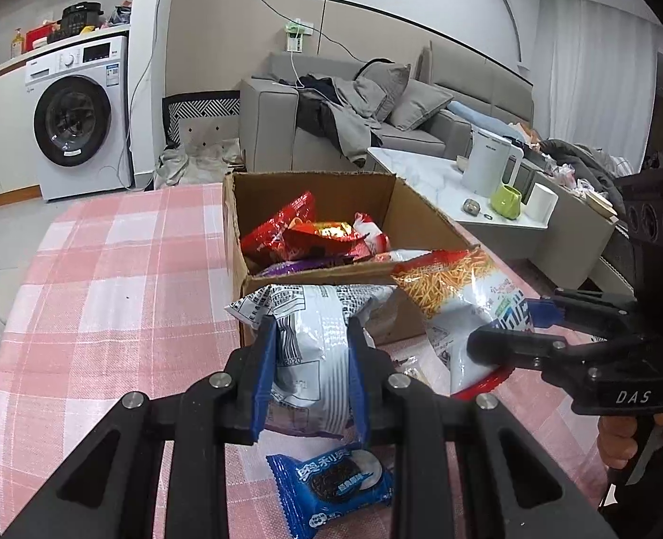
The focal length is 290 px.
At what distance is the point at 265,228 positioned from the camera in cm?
27.5

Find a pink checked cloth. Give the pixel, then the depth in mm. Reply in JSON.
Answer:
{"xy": [129, 284], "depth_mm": 281}

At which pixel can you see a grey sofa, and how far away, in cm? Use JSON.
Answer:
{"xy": [411, 142], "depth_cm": 168.0}

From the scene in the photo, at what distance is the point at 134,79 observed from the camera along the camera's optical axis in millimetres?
1037

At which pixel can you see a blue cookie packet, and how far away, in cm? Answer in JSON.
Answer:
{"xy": [333, 488], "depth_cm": 15.3}

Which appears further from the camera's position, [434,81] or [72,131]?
[434,81]

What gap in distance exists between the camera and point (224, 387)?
0.074 meters

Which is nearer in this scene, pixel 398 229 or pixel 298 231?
pixel 298 231

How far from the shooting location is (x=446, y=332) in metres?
0.160

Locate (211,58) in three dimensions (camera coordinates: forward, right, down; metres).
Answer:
(1.624, -0.875, -1.560)

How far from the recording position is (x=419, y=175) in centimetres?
102.0

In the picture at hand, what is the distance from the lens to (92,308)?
0.789ft

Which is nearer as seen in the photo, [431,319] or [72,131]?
[431,319]

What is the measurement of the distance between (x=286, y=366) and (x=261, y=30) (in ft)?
7.919

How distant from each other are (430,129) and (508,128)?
0.952 meters

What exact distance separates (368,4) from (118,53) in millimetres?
1996

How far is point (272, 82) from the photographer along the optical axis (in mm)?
1489

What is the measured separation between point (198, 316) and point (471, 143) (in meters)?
2.161

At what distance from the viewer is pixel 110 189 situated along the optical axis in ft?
4.311

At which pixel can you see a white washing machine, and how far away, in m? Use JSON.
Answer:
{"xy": [79, 122], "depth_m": 1.034}

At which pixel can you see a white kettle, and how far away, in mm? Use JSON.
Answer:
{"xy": [492, 167], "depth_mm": 939}

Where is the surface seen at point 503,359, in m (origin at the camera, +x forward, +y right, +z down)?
(0.141, 0.099, 0.053)

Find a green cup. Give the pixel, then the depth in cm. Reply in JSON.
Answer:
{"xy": [506, 201], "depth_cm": 85.8}
